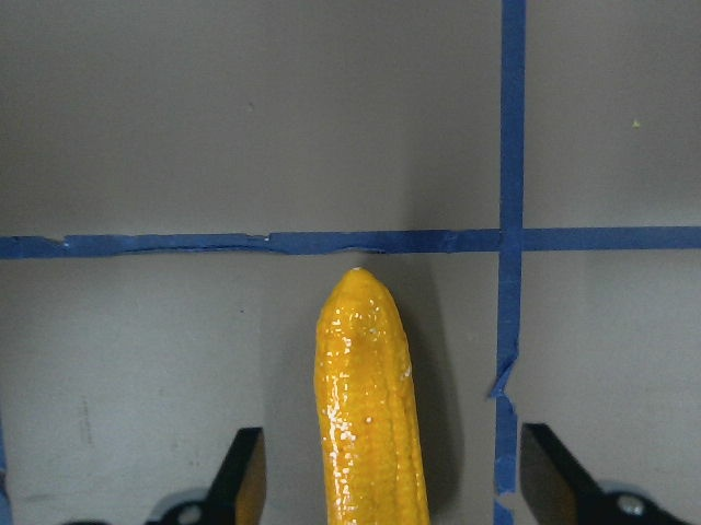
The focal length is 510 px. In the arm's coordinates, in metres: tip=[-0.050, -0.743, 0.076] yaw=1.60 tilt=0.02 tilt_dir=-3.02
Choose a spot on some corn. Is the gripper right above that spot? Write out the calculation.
Corn: at (371, 405)
Spot straight below the gripper: (384, 407)
Error right in the picture ≈ -0.005 m
Error up in the picture ≈ 0.001 m
Picture right, in the arm's axes = (cos(yaw), sin(yaw)) = (cos(1.60), sin(1.60)) = (-0.029, 1.000)
Picture up, in the arm's axes = (-sin(yaw), cos(yaw)) = (-1.000, -0.029)
Move = error right × picture right + error up × picture up = -0.005 × (-0.029, 1.000) + 0.001 × (-1.000, -0.029) = (-0.001, -0.005) m
Goal = tip + move = (-0.050, -0.743) + (-0.001, -0.005) = (-0.051, -0.748) m
Distance to move = √((-0.001)² + (-0.005)²) = 0.005 m
Lined up (within 0.02 m)? 0.005 < 0.02, so yes
